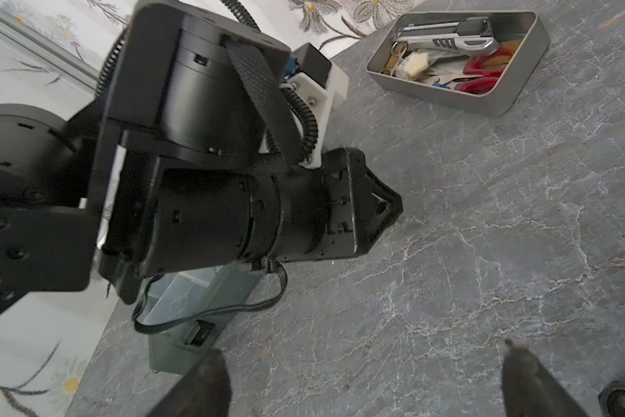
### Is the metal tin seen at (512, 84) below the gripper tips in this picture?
No.

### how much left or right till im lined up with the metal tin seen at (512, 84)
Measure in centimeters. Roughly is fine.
Looks like 13 cm to the right.

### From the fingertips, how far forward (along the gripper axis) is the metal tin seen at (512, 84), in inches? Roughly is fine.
10 in or so.

